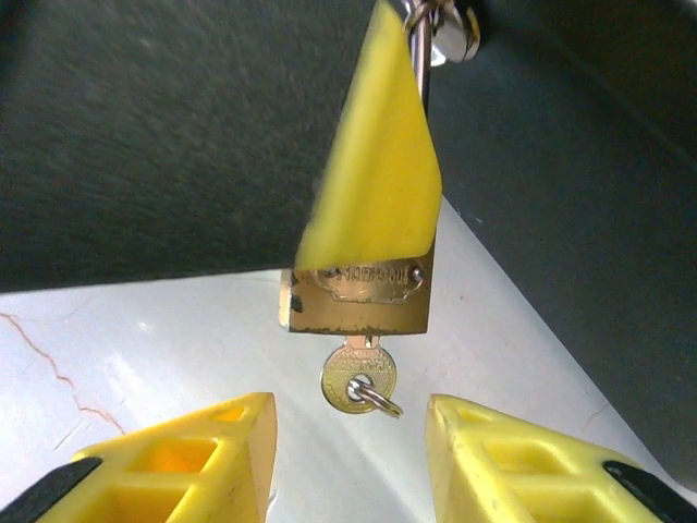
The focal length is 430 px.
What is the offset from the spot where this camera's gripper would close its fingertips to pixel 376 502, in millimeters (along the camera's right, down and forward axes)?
(7, 32, 22)

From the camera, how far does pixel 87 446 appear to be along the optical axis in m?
0.127

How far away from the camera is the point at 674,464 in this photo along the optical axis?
4.20 inches

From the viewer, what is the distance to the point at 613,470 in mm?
62

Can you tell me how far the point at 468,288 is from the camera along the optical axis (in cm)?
13.4

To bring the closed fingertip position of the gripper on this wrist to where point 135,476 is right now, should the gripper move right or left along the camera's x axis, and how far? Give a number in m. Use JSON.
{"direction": "left", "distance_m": 0.031}

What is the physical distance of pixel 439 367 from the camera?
127mm

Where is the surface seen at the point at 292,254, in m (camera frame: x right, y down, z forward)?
(-0.006, -0.001, 0.049)

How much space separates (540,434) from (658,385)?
0.139 ft

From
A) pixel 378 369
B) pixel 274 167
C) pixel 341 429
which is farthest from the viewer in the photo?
pixel 341 429

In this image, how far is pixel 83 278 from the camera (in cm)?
3.9

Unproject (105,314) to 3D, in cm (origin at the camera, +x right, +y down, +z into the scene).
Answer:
(-8.0, 1.8, 14.1)

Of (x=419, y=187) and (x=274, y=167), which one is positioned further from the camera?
(x=419, y=187)

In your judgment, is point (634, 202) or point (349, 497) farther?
point (349, 497)

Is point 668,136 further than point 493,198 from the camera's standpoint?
No

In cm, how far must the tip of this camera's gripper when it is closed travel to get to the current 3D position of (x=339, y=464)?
3.6

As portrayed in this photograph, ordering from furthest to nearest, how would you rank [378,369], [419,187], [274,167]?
[378,369]
[419,187]
[274,167]

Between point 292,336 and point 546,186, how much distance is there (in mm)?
84

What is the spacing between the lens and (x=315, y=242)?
0.051 meters

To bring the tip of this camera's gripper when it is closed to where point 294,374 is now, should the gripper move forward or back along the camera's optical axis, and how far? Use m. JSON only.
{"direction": "forward", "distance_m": 0.036}

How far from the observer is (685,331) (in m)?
0.078

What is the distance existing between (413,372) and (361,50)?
0.319ft

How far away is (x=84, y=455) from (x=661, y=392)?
11.5cm

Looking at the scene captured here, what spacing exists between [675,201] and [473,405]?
0.162 feet

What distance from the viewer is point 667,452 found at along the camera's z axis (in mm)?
107

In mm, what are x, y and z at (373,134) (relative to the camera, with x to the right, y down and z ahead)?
(3, -16, 53)
